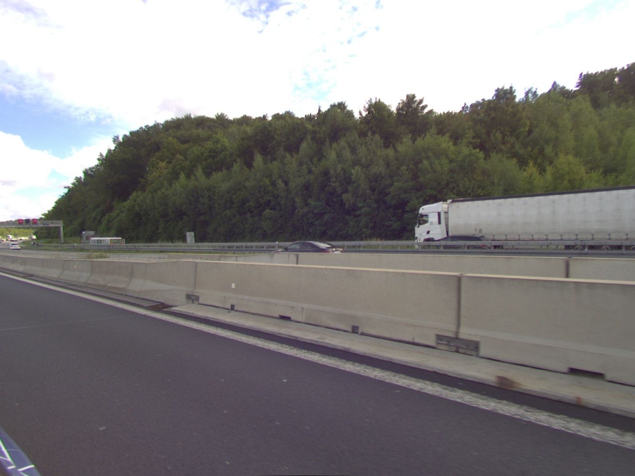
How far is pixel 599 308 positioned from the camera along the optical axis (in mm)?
3908

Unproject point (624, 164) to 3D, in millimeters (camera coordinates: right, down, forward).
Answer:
(37431, -8751, 49253)

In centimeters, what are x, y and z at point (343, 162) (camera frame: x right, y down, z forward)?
(341, -953, 5169)

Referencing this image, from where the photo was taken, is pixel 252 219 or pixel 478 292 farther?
pixel 252 219

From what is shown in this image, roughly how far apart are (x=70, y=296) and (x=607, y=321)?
12101mm

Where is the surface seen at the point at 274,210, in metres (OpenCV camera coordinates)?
(-6.98, -4.39, 64.19)

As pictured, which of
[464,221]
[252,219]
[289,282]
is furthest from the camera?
[252,219]

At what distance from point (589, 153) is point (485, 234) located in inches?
1375

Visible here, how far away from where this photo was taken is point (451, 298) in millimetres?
4873

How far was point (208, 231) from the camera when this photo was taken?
231 ft

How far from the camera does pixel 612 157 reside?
50.2 meters

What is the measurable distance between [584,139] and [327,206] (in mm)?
32686

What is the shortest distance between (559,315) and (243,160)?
76.2m

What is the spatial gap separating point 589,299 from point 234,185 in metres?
64.9

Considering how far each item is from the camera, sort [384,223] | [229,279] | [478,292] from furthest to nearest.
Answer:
[384,223], [229,279], [478,292]

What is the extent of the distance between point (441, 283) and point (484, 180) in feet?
128

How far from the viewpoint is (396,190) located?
43198mm

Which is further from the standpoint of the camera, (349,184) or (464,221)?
(349,184)

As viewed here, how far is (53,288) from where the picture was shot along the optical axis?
1323cm

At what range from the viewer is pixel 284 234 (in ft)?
187

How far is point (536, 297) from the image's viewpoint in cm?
426

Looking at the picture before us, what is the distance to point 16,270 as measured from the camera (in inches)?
853

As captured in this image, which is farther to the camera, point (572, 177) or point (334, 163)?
point (334, 163)
